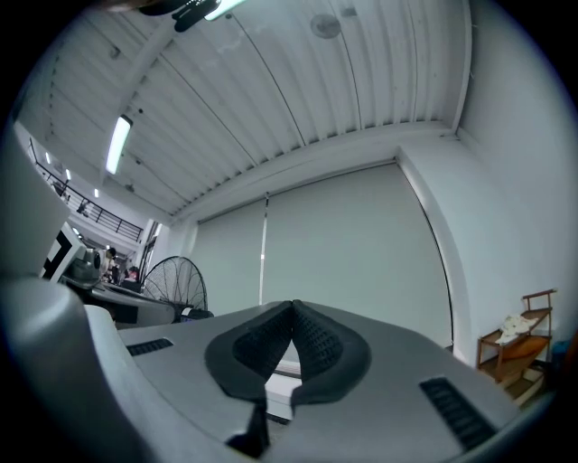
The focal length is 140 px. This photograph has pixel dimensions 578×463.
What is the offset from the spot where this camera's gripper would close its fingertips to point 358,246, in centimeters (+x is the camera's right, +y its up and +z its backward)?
(66.0, -9.5, -112.9)

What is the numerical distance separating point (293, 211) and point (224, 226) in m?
1.282

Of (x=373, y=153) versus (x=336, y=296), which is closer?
(x=336, y=296)

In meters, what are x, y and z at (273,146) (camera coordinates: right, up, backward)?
(-0.236, 1.162, -1.708)

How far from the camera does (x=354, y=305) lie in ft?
3.410

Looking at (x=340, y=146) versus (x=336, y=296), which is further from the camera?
(x=340, y=146)

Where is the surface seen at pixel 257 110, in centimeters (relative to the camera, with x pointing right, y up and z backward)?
(-37.4, 138.5, -125.1)

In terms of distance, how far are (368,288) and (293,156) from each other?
1.742 metres

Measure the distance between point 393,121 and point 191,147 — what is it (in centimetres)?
281.2

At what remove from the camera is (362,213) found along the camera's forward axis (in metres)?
1.345

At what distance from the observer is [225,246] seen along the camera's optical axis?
6.521 feet

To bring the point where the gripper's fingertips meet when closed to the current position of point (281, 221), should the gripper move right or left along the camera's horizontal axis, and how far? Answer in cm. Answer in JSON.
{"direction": "left", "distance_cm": 10.8}

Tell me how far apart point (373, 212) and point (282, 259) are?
3.656 ft

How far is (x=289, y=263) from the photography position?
1455mm

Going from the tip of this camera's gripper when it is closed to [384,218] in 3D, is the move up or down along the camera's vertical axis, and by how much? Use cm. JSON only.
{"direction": "up", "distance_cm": 18.2}

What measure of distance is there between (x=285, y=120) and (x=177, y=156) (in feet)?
5.706

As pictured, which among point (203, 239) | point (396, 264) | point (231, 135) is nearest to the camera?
point (396, 264)

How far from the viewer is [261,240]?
1747mm

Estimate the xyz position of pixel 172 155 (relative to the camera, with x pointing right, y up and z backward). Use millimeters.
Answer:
(-1833, 1187, -1577)

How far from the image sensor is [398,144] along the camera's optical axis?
4.134 ft

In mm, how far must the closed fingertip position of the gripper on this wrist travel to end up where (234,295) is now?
1792

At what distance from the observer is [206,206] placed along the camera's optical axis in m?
2.364

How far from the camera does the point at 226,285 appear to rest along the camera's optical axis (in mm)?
1684

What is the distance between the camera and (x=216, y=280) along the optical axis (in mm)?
1788

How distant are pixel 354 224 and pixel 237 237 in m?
1.572

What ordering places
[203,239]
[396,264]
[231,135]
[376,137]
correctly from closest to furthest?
1. [396,264]
2. [376,137]
3. [231,135]
4. [203,239]

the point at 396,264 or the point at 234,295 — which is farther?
the point at 234,295
